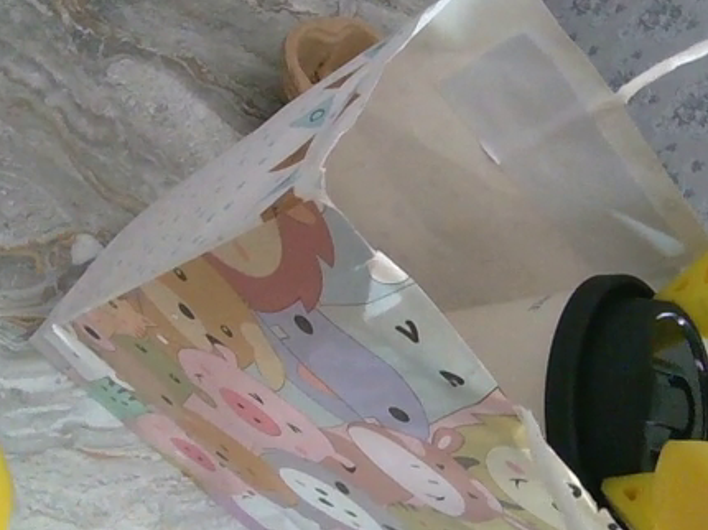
I need the approach-axis distance from the fingertips to the lid at pixel (629, 374).
Around 8.7 cm forward.

Say how far the tool tip is from the paper bag at pixel (259, 325).
9.8 cm in a straight line.

Lateral offset direction of the lid at pixel (629, 374) relative to the TCP: left or right?
The answer is right.

